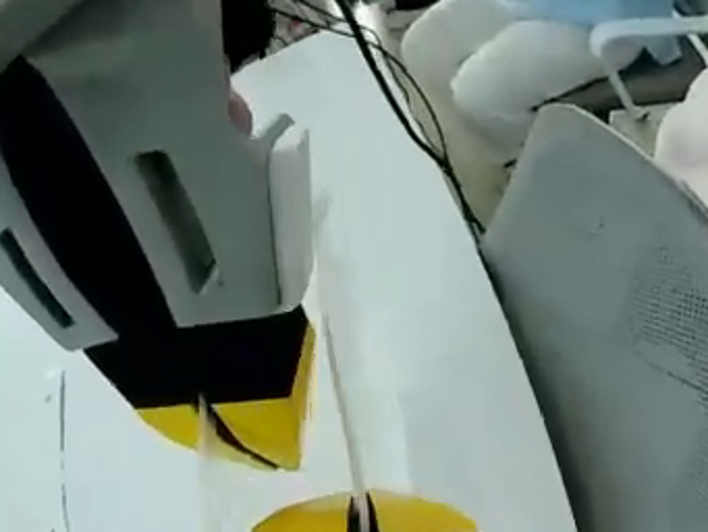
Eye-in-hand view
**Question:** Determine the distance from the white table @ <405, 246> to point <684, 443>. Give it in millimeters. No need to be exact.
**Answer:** 300 mm

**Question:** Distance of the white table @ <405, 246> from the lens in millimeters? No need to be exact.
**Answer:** 423 mm

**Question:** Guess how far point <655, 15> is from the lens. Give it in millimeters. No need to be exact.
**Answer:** 565 mm

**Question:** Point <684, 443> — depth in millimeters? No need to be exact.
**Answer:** 202 mm

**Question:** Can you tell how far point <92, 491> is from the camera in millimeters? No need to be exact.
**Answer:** 415 mm

